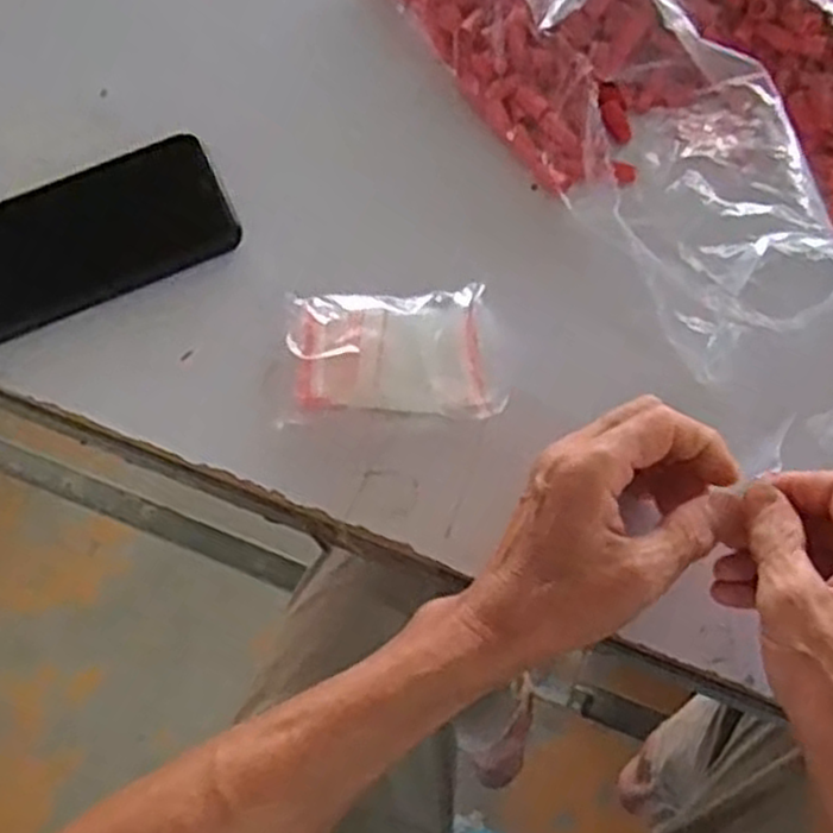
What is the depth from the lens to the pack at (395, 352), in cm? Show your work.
Opposite edges: (285, 346), (495, 331)
Actual size across the line of sight ≈ 10.6 cm
Size in pixels = √((495 − 285)² + (346 − 331)²) = 211 px
Focal length ≈ 920 px
Depth = focal length × actual size / size in pixels = 920 × 10.6 / 211 = 46.2 cm
